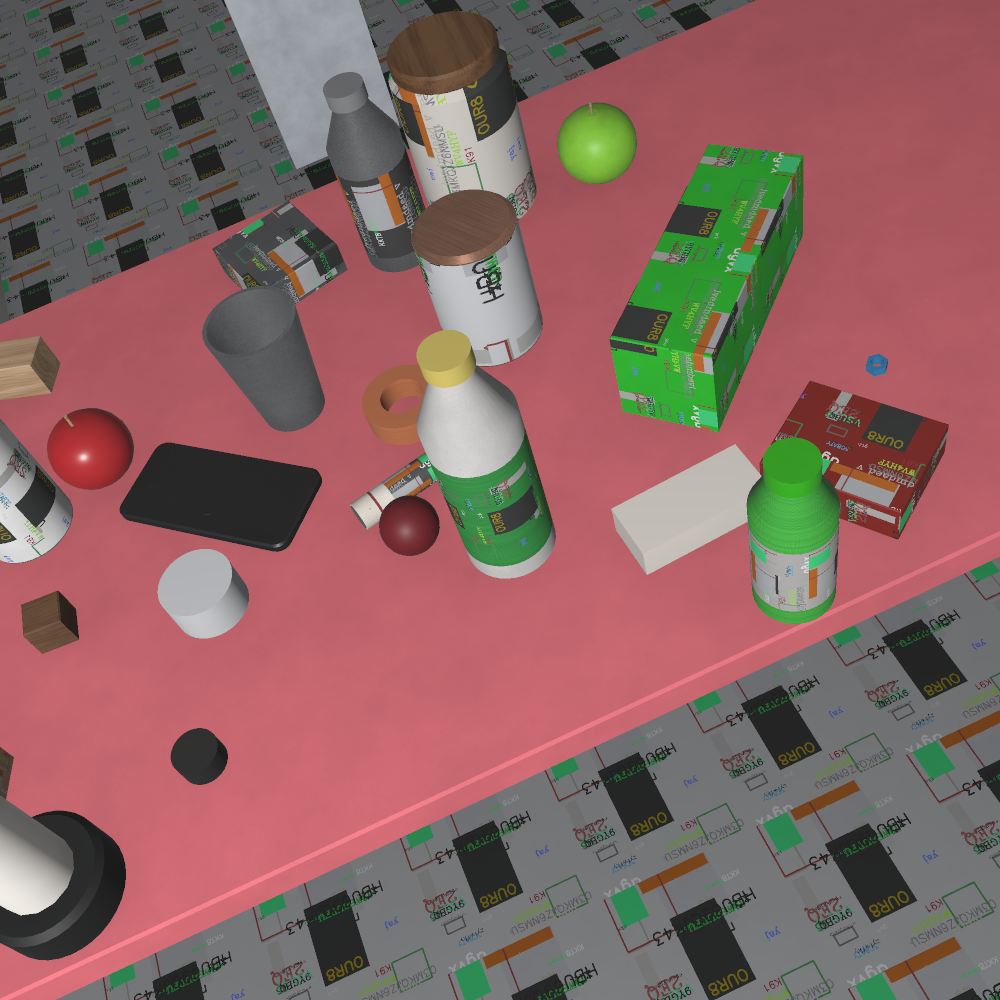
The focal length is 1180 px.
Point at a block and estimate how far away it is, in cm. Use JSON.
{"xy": [687, 509], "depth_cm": 73.0}
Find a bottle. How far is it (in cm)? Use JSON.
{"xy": [373, 173], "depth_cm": 87.1}
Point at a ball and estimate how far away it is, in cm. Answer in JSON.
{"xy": [409, 525], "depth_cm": 75.3}
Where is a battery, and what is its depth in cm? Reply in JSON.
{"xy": [394, 489], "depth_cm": 79.4}
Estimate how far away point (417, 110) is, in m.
0.86
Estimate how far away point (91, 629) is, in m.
0.80
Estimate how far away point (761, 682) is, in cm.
145.4
